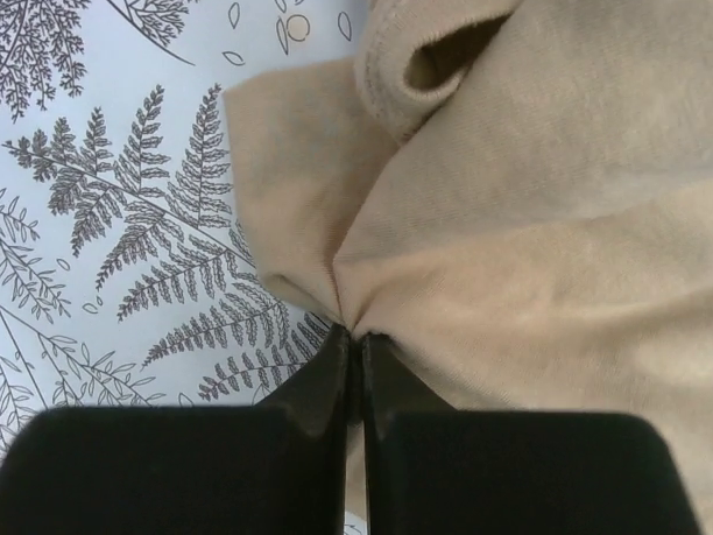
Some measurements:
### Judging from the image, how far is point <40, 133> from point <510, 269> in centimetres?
Roughly 15.2 cm.

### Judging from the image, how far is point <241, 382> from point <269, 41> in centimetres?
Roughly 11.0 cm.

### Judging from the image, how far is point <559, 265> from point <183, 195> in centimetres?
Roughly 11.8 cm.

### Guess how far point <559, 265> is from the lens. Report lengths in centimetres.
Roughly 13.4 cm.

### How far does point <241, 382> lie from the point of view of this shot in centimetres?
Roughly 15.7 cm.

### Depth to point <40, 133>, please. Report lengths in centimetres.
Roughly 14.4 cm.

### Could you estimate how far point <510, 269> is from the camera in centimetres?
Roughly 13.4 cm.

